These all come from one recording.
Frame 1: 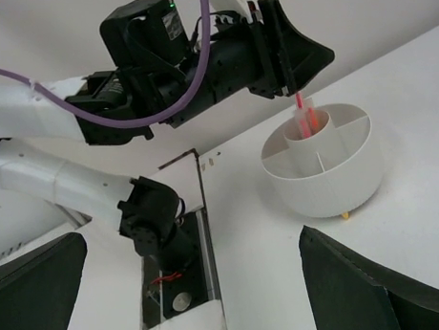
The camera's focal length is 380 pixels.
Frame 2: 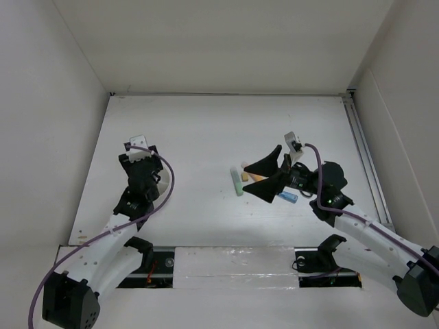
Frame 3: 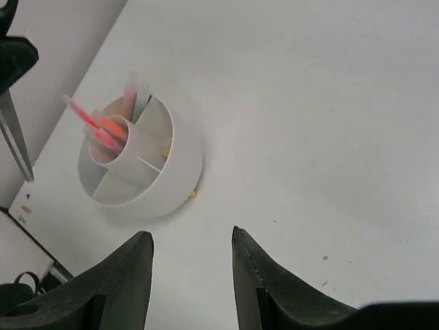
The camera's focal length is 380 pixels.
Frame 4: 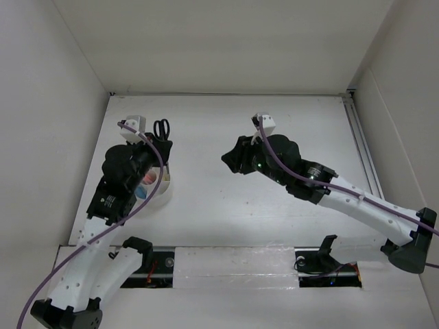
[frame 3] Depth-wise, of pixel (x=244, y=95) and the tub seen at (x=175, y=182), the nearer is the tub seen at (x=175, y=182).
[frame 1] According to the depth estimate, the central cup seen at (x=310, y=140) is 18 in from the camera.
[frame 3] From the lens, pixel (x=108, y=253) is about 21 in away.
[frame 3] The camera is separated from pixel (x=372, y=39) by 18 in.
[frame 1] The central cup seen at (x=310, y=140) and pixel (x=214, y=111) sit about 14 in from each other.
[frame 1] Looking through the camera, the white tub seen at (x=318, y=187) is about 18 in away.
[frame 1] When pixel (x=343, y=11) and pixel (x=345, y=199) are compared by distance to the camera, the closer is pixel (x=345, y=199).
